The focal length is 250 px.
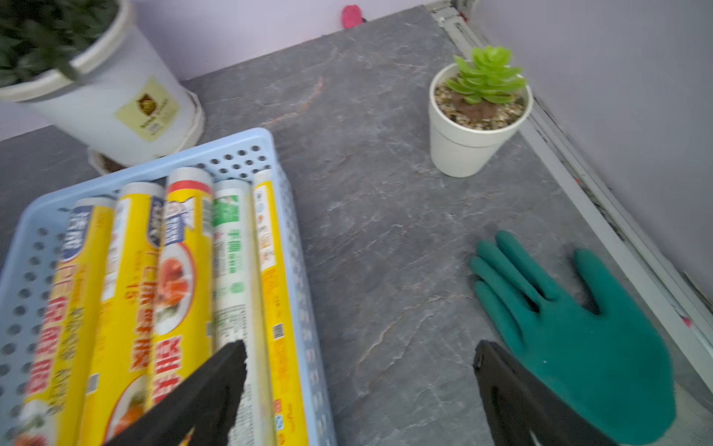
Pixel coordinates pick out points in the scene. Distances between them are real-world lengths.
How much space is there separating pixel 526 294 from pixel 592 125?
241 mm

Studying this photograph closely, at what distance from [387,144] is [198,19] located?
1.188 feet

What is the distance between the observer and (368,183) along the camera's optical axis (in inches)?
12.31

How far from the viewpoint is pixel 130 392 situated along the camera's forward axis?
17.8 centimetres

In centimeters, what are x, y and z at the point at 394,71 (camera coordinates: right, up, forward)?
(6.0, 21.5, 39.3)

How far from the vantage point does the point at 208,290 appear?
21.5cm

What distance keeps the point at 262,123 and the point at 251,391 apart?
32.1cm

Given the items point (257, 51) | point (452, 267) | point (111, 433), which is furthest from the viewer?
point (257, 51)

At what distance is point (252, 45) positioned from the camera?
0.45 metres

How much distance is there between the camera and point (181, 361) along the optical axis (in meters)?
0.18

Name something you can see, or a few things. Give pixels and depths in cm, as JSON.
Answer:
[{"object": "glove", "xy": [578, 339], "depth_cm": 20.9}, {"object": "small pot", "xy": [471, 138], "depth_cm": 23.2}]

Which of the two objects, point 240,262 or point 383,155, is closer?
point 240,262

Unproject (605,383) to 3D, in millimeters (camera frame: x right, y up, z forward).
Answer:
(194, -120, 194)

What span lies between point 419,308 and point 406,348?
3.7 cm

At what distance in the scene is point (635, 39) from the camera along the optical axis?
0.26 metres

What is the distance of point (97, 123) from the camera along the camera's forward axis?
0.926 ft

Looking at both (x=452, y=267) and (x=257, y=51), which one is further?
(x=257, y=51)

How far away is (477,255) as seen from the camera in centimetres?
26.4
